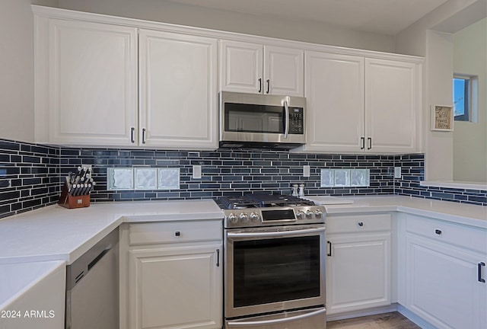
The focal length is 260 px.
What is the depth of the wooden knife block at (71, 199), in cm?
185.9
